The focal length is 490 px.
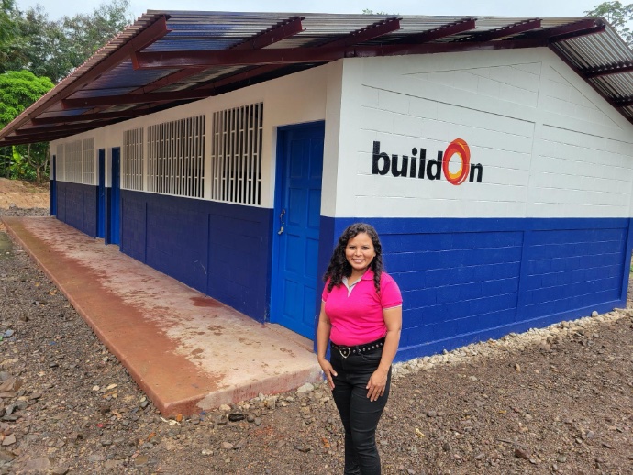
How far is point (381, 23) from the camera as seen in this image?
3822 millimetres

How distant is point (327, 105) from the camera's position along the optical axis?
4227mm

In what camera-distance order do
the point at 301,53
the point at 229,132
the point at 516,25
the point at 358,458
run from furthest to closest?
the point at 229,132 > the point at 516,25 > the point at 301,53 > the point at 358,458

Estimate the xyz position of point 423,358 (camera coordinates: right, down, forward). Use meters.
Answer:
(1.08, 1.22, 4.97)

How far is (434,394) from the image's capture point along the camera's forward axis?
13.7 ft

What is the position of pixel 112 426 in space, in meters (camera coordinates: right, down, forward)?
(-1.44, 1.33, 3.47)

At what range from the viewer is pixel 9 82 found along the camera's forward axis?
72.9ft

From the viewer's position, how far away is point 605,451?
3.47 m

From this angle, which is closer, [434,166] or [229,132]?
[434,166]

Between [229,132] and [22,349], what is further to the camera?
[229,132]

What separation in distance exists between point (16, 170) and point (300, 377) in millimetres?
27675

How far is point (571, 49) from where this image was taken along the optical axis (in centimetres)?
588

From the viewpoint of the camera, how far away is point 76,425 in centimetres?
346

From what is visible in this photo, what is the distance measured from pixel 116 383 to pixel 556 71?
590cm

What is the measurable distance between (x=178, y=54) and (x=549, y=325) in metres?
5.65

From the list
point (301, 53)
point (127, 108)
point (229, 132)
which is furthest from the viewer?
point (127, 108)

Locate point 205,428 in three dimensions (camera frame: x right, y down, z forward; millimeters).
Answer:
(-778, 1335, 3438)

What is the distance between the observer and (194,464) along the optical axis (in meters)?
3.06

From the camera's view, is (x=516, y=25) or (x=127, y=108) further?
(x=127, y=108)

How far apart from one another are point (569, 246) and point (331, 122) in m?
4.25

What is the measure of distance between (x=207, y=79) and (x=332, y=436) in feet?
13.8

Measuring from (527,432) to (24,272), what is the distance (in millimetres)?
8070

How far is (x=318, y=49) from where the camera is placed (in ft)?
13.3
